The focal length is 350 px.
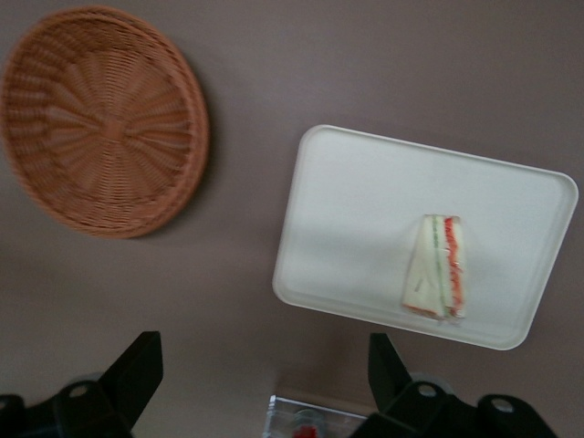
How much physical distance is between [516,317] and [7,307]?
0.812m

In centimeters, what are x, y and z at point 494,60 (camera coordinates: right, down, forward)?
(25.6, -21.0, 45.2)

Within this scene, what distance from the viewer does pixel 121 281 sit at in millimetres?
563

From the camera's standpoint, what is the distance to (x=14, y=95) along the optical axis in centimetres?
47.4

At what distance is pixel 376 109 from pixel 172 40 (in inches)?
11.58

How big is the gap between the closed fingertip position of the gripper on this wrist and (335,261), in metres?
0.367

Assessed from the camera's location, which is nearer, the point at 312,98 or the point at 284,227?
the point at 312,98

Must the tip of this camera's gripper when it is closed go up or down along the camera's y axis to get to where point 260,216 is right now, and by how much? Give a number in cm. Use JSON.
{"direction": "up", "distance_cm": 6.3}

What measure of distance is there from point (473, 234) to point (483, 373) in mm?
221

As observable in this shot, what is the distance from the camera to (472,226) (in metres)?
0.495

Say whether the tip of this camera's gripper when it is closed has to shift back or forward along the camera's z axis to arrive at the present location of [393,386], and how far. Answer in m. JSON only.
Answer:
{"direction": "back", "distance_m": 0.051}

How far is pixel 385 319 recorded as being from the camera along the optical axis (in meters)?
0.534

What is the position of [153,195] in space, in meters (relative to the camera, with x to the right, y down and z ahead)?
(-0.204, -0.041, 0.512)

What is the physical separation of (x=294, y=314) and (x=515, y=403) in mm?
466

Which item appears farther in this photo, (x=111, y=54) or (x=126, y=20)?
(x=111, y=54)

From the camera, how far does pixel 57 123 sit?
20.05 inches

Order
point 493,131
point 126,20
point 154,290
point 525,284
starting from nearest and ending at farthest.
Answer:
point 126,20 < point 493,131 < point 525,284 < point 154,290

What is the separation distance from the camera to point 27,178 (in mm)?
494

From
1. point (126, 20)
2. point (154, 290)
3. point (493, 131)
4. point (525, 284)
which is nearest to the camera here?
point (126, 20)

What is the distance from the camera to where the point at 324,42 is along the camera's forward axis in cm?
46.6

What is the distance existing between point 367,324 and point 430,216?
187 mm

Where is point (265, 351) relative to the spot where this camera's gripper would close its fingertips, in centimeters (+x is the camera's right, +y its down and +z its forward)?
(-3.3, 15.2, 40.1)

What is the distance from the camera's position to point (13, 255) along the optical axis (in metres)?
0.572

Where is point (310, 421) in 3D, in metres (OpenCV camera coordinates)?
(0.026, 0.315, 0.562)

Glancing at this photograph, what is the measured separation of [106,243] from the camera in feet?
1.812

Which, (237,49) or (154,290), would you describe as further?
(154,290)

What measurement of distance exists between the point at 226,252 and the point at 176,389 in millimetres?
261
